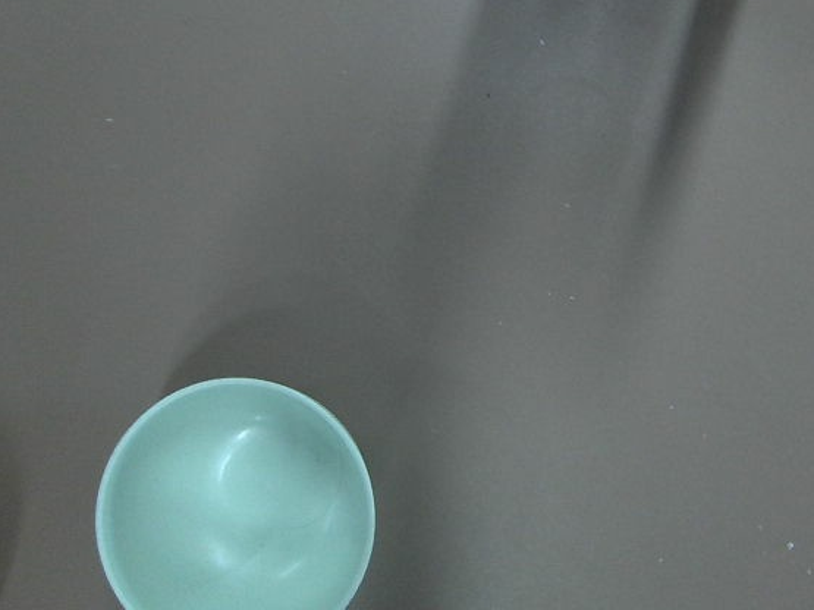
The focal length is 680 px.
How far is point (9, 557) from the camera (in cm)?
37.9
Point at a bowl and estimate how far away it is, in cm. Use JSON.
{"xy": [236, 503], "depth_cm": 37.6}
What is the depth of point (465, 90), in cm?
39.8
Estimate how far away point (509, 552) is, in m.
0.379
